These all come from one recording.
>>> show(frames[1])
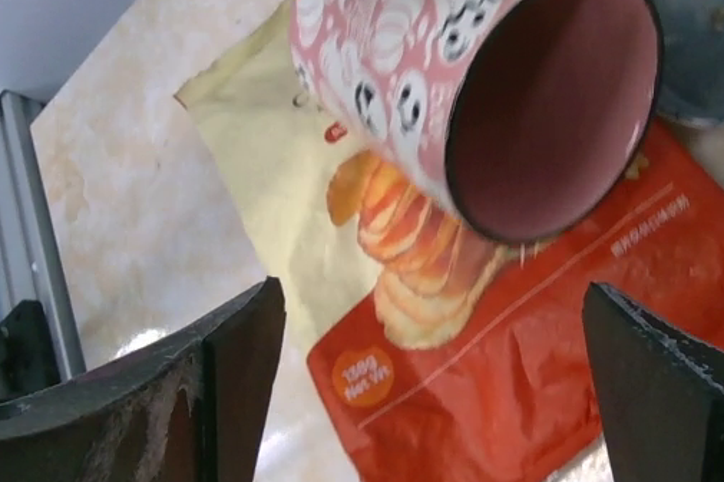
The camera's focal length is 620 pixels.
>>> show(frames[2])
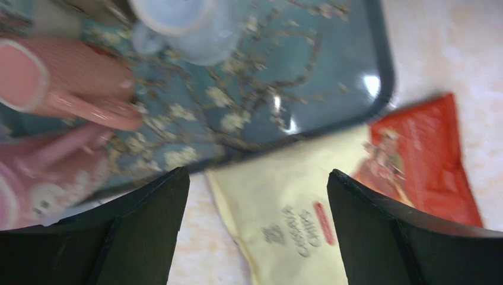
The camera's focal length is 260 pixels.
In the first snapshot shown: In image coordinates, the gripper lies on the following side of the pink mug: left.
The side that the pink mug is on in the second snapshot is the left.
